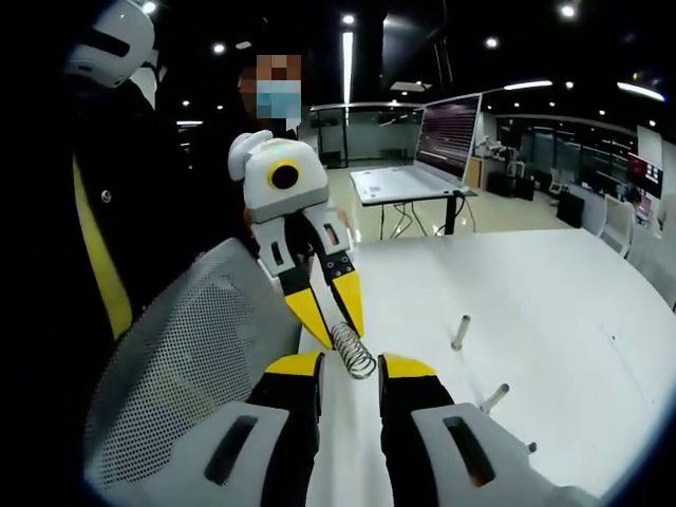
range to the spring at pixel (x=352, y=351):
12.9 cm.
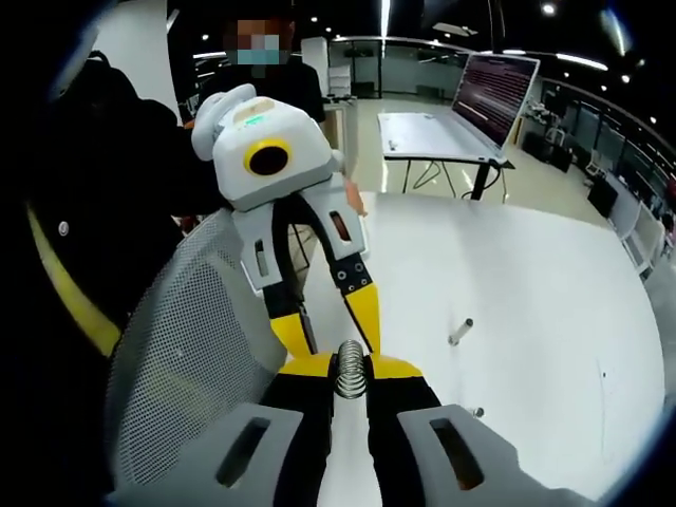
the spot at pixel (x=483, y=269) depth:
34.9 cm.
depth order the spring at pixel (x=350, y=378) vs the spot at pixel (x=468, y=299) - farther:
The spot at pixel (x=468, y=299).
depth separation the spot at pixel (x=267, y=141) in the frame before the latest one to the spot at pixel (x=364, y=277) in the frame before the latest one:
27.6 cm.
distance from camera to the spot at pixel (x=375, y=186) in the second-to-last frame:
54.5 cm.
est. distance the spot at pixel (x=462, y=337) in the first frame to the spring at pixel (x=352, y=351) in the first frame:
20.2 cm.
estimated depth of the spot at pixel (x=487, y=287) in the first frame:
37.5 cm.
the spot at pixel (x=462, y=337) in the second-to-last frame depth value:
25.5 cm.
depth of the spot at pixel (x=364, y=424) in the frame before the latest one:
19.7 cm.
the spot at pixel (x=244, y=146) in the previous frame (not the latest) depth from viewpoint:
16.4 cm.
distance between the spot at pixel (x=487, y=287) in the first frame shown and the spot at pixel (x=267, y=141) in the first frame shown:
43.6 cm.
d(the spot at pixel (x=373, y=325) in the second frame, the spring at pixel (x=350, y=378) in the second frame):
4.5 cm.
